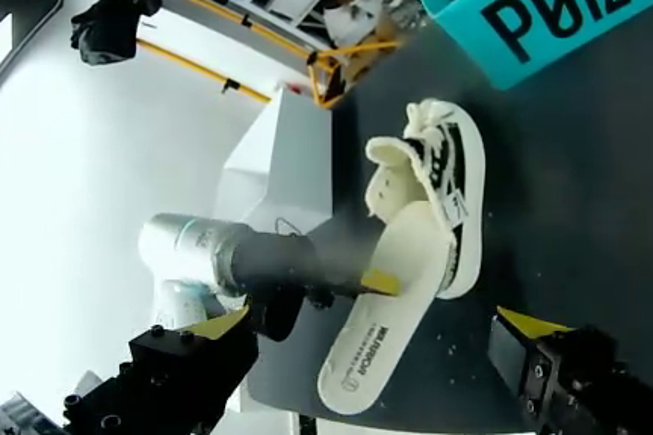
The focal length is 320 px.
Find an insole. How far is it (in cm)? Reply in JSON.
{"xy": [411, 251], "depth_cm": 33.4}
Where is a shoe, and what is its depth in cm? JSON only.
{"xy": [436, 165], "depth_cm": 33.8}
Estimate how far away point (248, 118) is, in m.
2.053
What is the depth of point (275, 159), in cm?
56.9
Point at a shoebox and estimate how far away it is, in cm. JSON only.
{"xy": [519, 3], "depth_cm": 26.8}
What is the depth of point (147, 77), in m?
1.567
